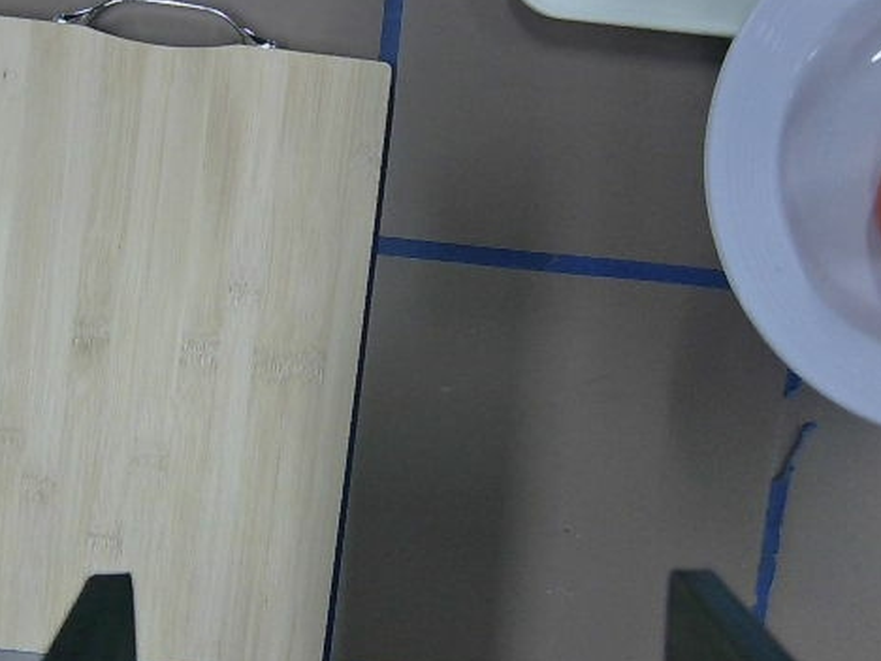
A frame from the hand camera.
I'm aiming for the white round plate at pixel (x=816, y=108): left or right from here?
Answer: right
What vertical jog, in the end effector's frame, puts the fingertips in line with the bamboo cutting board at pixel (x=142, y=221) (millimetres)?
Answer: Go 55 mm up.
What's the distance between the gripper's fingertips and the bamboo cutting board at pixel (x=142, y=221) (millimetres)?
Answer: It measures 328 mm.
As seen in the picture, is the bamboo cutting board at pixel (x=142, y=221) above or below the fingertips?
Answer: The bamboo cutting board at pixel (x=142, y=221) appears above the fingertips in the picture.
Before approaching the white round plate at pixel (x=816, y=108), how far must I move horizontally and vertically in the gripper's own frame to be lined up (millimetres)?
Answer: It's 212 mm right and 110 mm up.
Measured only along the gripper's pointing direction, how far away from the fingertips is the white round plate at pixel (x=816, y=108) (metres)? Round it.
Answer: Roughly 0.26 m ahead of the tips.
